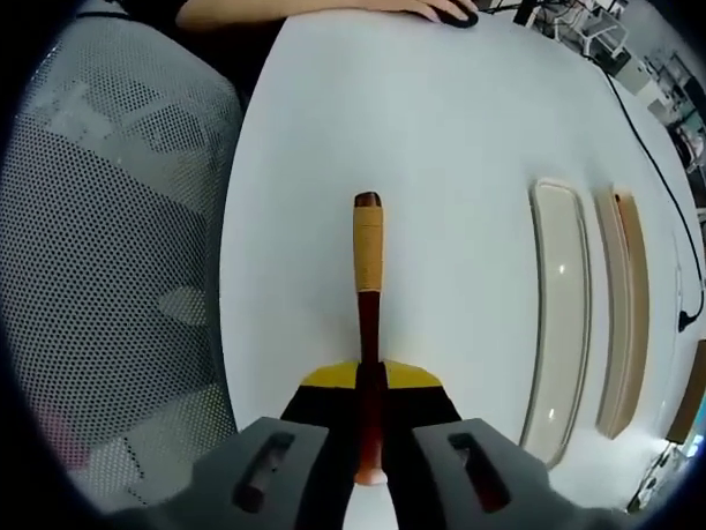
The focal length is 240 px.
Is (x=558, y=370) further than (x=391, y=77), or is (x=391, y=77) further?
(x=391, y=77)

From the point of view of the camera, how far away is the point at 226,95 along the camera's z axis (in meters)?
0.18

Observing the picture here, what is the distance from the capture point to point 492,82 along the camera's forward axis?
0.15 meters

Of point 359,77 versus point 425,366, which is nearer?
point 425,366

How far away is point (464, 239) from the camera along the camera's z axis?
0.13 m

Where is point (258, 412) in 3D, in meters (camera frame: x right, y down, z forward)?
(-0.059, 0.092, 0.123)

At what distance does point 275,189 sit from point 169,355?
0.439ft

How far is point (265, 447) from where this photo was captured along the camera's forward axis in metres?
0.05

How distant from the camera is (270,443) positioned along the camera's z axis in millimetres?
52

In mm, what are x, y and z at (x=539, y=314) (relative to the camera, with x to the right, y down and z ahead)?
(119, 34, 121)

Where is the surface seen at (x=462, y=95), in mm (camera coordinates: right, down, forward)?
(88, -139, 149)

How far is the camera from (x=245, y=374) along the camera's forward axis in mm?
127

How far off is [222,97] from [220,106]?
0.043ft

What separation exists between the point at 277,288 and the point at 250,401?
7.5 centimetres

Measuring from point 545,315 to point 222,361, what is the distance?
0.22 metres

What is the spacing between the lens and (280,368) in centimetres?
12.7

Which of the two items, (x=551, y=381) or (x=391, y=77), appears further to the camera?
(x=391, y=77)

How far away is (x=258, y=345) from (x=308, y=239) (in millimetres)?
69

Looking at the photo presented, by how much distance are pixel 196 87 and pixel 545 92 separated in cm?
35.8

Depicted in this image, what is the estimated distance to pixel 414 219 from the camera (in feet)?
0.44

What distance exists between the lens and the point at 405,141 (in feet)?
0.47
